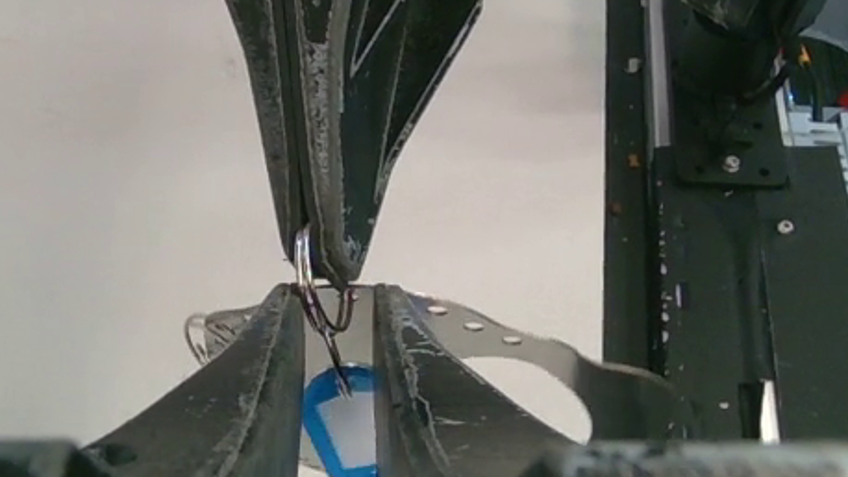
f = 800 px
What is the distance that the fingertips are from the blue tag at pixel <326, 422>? 2.3 cm
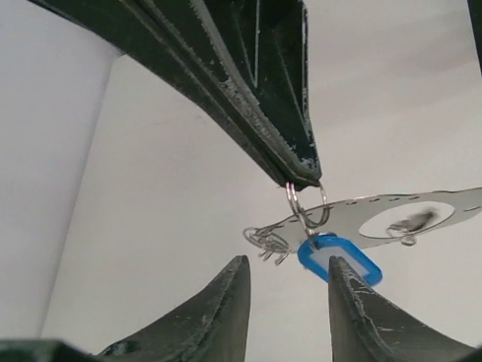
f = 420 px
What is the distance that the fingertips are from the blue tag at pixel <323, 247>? 1.8 cm
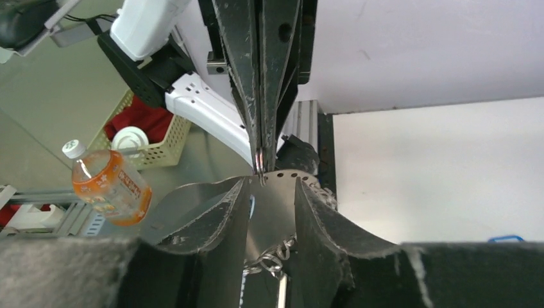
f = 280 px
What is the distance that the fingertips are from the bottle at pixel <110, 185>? 44.9 cm
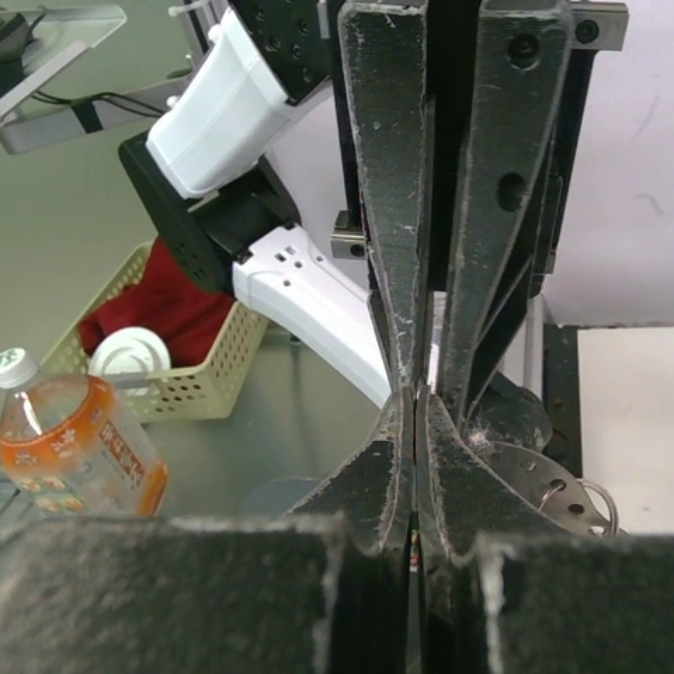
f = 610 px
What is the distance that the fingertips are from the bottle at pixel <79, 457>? 43.5 cm
